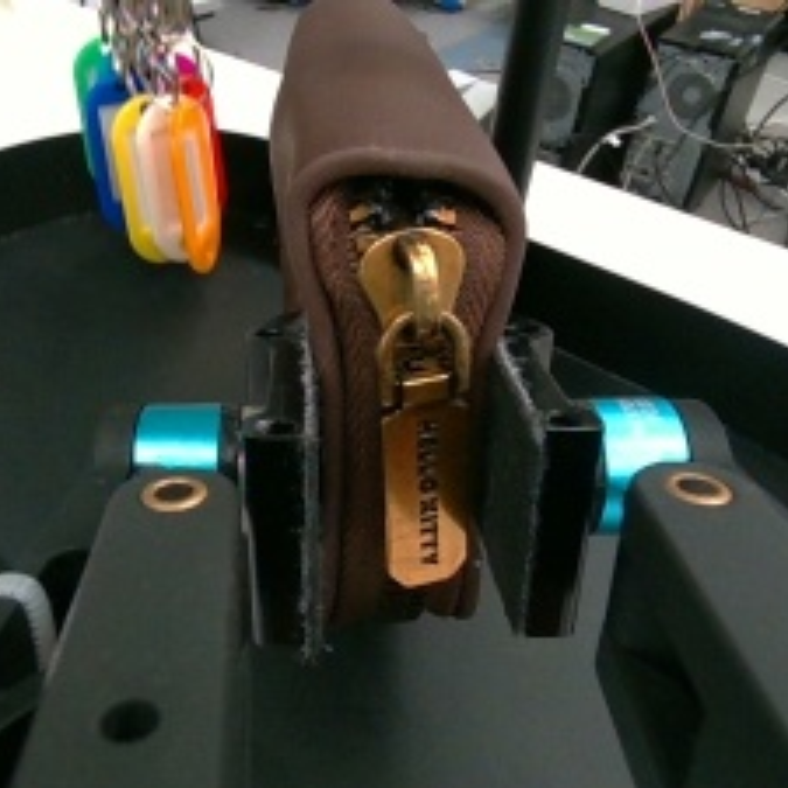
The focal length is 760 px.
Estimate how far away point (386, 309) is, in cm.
9.2
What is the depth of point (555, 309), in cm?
20.8
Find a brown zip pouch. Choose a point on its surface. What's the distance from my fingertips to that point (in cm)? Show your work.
Where the fingertips would meet: at (392, 463), depth ≈ 11.2 cm
Brown zip pouch: at (397, 194), depth ≈ 9.3 cm
Forward = object depth - fingertip depth = 9.3 - 11.2 = -1.9 cm
Right of the fingertips ≈ -0.1 cm
Down from the fingertips ≈ -3.4 cm
Total distance = sqrt(forward^2 + right^2 + down^2) = sqrt((-1.9)^2 + (-0.1)^2 + (-3.4)^2) = 3.9 cm
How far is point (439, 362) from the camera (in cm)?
9.4
